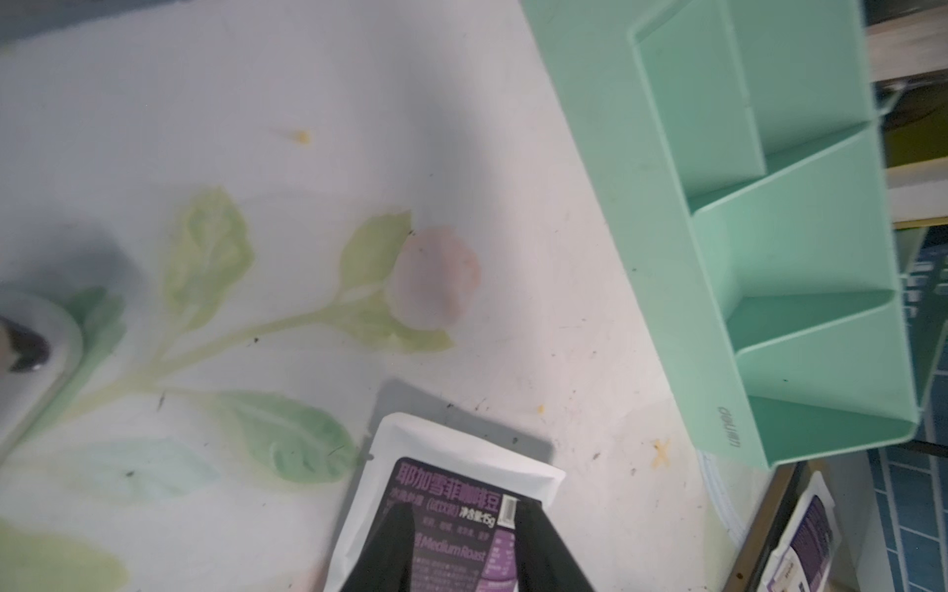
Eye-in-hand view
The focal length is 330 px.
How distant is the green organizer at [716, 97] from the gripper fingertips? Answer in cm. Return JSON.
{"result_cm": 18.9}
